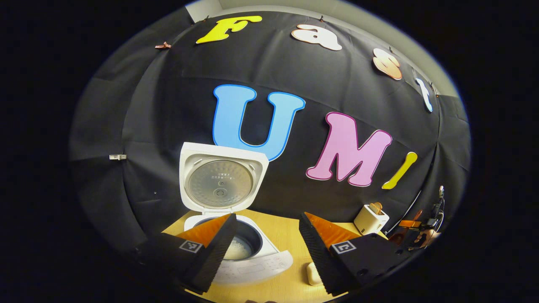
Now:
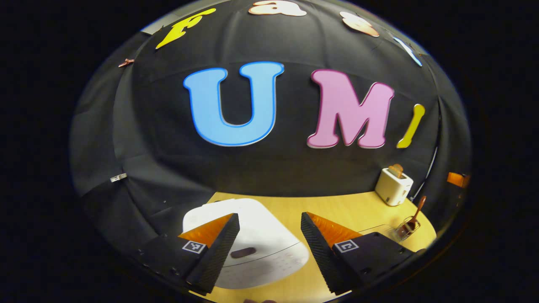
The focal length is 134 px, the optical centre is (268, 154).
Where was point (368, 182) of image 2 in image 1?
[349, 214]
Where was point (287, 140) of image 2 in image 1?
[289, 166]
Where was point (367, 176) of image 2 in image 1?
[350, 209]
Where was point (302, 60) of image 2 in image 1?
[322, 100]
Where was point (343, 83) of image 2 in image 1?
[350, 127]
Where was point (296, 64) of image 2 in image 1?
[316, 102]
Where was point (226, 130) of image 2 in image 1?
[240, 146]
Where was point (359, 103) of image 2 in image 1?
[358, 147]
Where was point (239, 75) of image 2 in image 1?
[266, 100]
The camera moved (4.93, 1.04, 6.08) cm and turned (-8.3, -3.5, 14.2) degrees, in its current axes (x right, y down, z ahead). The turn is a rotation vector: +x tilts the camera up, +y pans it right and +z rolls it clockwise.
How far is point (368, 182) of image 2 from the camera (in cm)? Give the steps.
In image 1: (349, 214)
Lens distortion: too large to triangulate
Estimated depth ≈ 55.3 cm
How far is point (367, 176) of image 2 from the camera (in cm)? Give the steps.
In image 1: (350, 209)
Lens distortion: too large to triangulate
Estimated depth ≈ 53.3 cm
